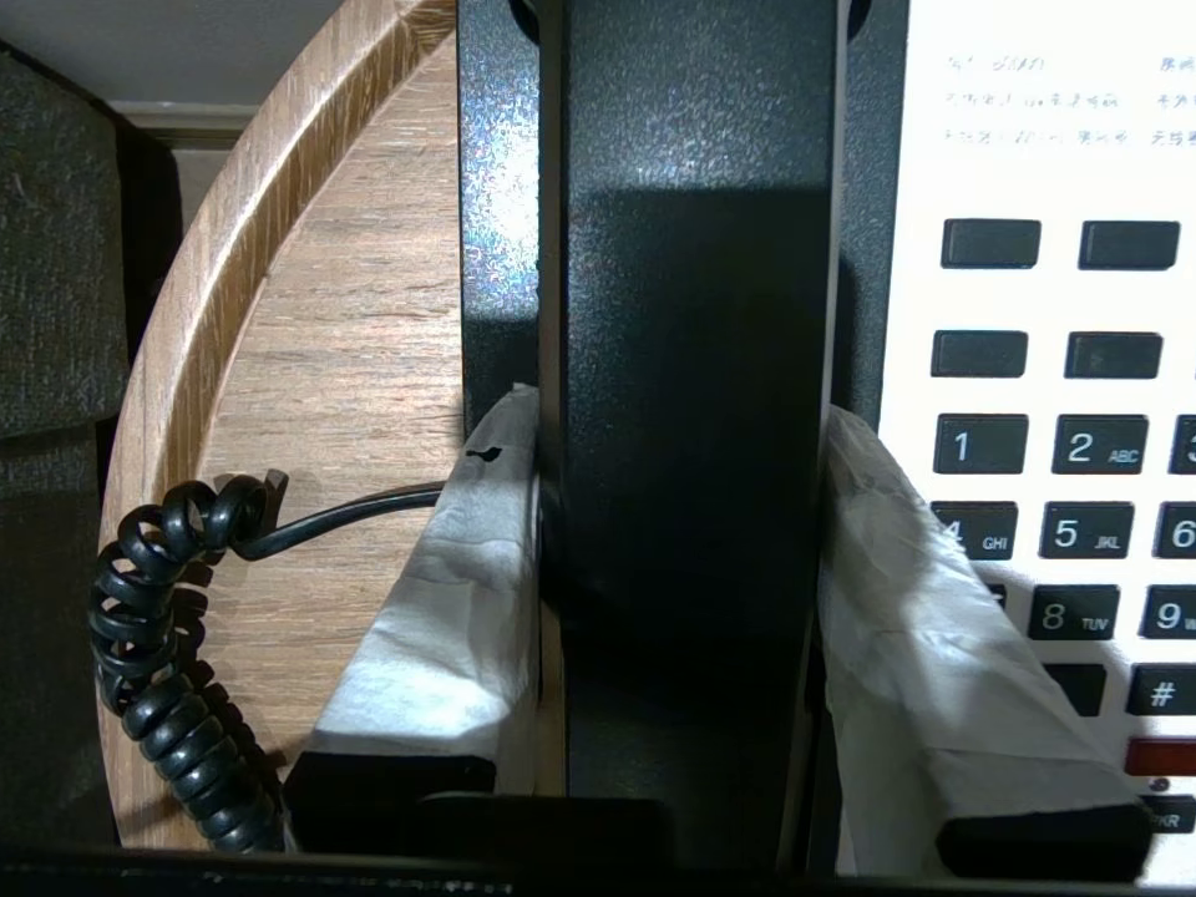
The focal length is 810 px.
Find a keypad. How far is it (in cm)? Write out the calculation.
Position in the image: (1084, 525)
Edge pixels: (1043, 530), (1130, 530)
Span in the image = 1130 − 1043 = 87 px
True span ≈ 1.5 cm
Depth = focal length × true span ÷ span in the image = 810 × 1.5 ÷ 87 = 14.0 cm
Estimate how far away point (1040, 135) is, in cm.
12.5
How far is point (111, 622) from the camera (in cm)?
16.3
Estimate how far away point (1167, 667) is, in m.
0.145
